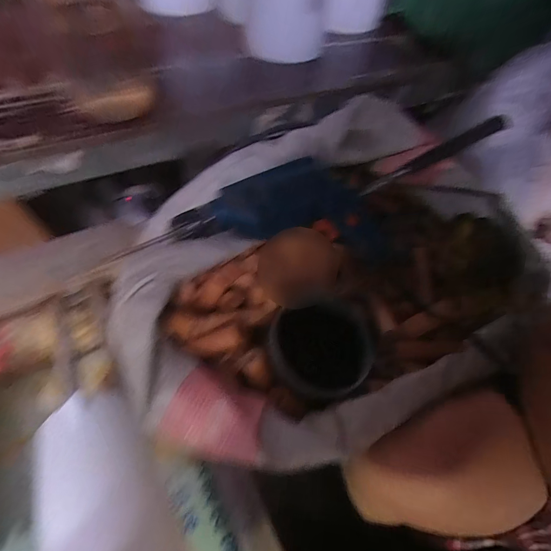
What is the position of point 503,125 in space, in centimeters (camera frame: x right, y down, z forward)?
(33.4, -22.0, 46.3)

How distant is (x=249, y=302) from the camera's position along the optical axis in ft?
1.253

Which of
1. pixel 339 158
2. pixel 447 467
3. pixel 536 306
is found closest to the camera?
pixel 447 467

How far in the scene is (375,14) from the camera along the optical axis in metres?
0.757

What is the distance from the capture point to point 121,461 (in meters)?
0.317

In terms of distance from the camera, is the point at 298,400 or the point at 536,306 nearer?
the point at 298,400

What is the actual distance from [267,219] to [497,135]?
0.357 metres

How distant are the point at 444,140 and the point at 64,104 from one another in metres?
0.510

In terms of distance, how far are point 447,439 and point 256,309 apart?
9.04 inches

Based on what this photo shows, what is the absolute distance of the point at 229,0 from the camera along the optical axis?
568 mm

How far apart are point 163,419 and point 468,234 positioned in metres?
0.399

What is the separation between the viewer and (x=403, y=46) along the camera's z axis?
27.81 inches

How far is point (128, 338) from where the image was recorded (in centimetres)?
28.0

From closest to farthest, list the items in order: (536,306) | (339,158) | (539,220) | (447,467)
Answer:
(447,467) < (536,306) < (339,158) < (539,220)

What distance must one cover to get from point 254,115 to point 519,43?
25.70 inches

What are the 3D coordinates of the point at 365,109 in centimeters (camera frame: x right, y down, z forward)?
(12.8, -23.6, 44.9)

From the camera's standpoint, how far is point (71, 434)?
1.076ft

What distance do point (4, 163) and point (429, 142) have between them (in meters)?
0.547

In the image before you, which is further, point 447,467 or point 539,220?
point 539,220

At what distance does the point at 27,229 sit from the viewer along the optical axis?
705 mm

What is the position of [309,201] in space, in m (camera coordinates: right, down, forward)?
(0.045, -0.098, 0.418)

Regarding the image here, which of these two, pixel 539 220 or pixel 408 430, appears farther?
pixel 539 220

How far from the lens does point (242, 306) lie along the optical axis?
38.1 centimetres
